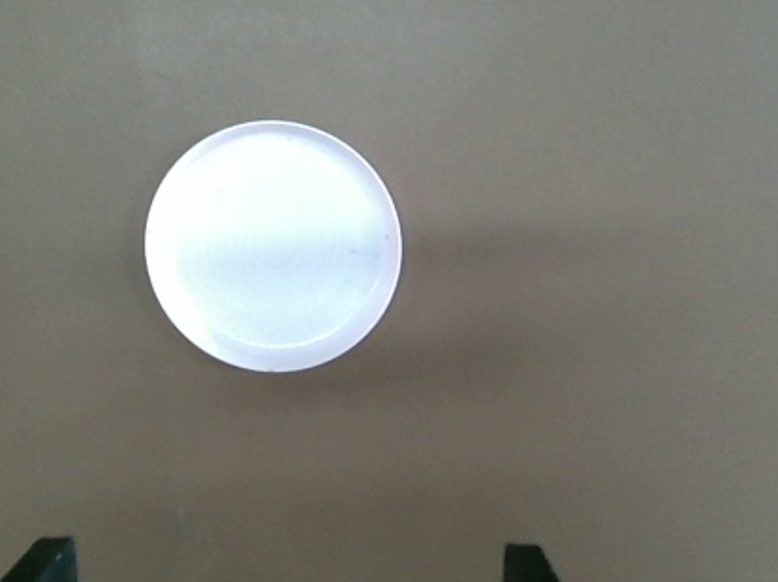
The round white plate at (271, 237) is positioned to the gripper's left.
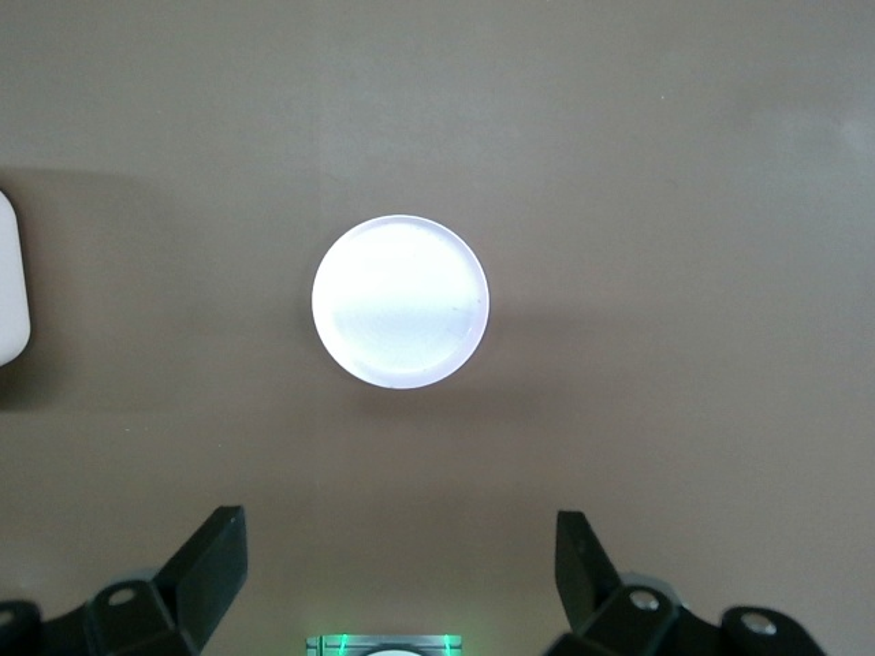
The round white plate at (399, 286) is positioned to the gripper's left.
